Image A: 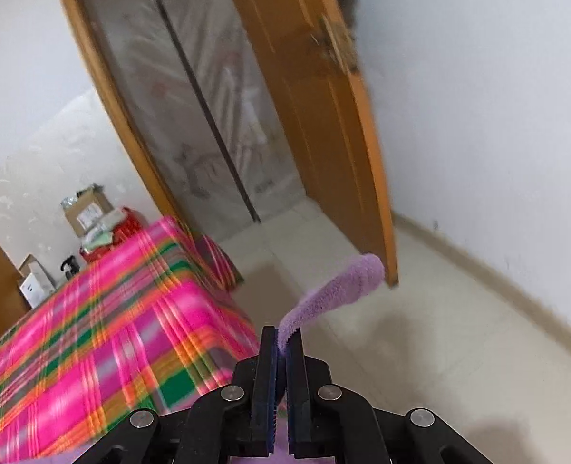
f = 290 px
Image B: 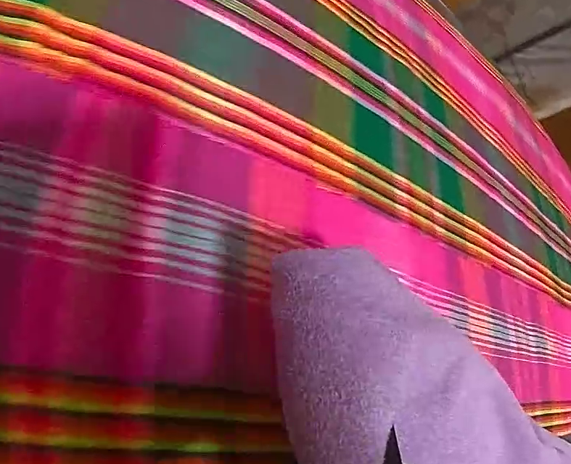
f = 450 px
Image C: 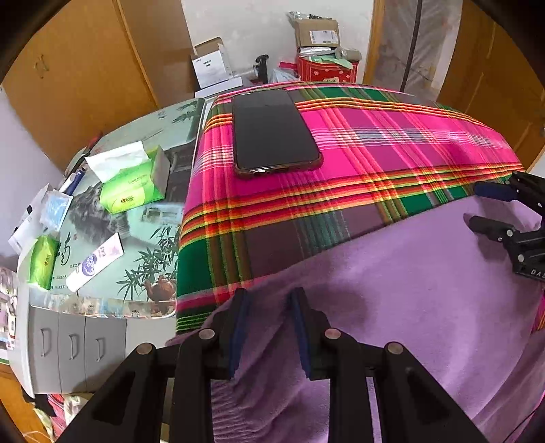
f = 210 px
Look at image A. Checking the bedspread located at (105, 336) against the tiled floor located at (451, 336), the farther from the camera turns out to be the tiled floor.
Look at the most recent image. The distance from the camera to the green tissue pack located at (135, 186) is 0.290 m.
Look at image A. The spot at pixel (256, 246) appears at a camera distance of 1.743 m.
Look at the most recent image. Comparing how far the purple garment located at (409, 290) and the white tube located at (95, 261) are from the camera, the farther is the white tube.
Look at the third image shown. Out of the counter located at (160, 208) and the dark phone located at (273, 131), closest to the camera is the dark phone.
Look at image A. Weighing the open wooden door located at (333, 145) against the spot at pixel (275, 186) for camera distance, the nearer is the open wooden door located at (333, 145).
